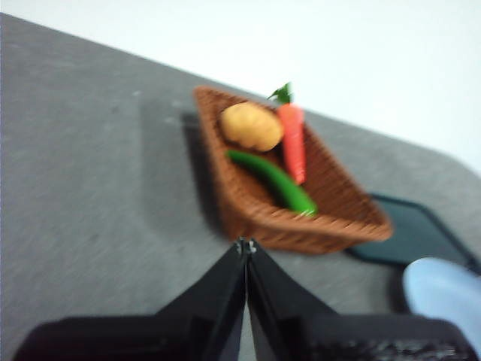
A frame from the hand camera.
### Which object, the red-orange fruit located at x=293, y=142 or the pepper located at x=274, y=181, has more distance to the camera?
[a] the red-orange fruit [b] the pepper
a

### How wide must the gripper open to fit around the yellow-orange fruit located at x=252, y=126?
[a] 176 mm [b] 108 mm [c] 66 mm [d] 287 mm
c

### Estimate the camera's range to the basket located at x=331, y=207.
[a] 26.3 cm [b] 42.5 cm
b

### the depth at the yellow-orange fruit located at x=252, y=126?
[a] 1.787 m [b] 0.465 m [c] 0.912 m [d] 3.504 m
b

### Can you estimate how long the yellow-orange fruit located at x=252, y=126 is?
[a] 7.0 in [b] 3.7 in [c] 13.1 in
b

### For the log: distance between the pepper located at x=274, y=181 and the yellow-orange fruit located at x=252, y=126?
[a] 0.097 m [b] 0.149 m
a

